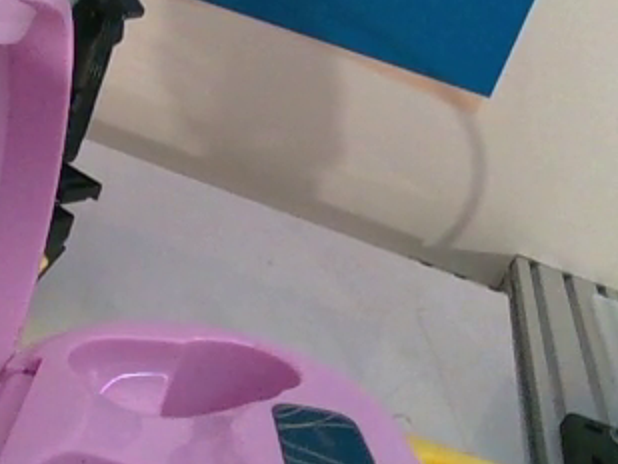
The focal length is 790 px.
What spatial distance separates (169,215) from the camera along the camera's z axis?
0.598 meters

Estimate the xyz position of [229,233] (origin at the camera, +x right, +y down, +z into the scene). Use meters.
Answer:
(-0.062, 0.000, 0.604)

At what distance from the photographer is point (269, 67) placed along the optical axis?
686mm

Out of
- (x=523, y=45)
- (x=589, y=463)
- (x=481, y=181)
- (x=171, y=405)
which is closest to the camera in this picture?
(x=171, y=405)

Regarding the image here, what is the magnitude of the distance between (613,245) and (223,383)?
0.682 metres

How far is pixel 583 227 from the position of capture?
71.1cm

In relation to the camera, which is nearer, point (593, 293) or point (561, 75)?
point (561, 75)

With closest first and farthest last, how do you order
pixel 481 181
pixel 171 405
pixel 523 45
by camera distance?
1. pixel 171 405
2. pixel 523 45
3. pixel 481 181

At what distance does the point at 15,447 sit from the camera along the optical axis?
62 millimetres

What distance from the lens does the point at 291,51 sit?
0.678 meters

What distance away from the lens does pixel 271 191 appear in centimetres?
74.0

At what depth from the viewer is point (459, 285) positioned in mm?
651

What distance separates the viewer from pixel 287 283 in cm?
57.4

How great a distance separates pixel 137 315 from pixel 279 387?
412mm

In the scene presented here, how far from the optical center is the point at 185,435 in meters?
0.069

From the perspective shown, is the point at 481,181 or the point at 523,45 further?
the point at 481,181

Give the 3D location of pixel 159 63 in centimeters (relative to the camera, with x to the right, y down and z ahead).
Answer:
(-13.7, -15.4, 70.0)

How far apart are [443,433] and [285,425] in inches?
17.10

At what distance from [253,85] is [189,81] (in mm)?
60

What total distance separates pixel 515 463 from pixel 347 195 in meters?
0.305

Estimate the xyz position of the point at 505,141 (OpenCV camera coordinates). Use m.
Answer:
(0.162, -0.077, 0.686)

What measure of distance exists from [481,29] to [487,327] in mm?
235

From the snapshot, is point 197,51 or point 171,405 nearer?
point 171,405
